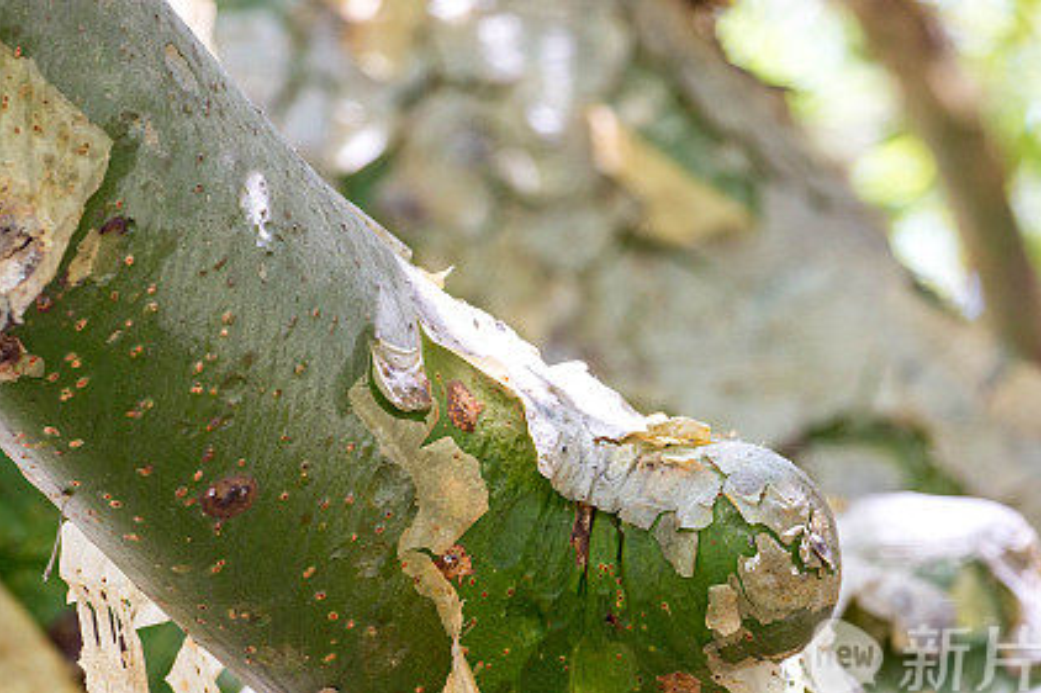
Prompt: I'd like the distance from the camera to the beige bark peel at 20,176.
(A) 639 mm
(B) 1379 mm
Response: A

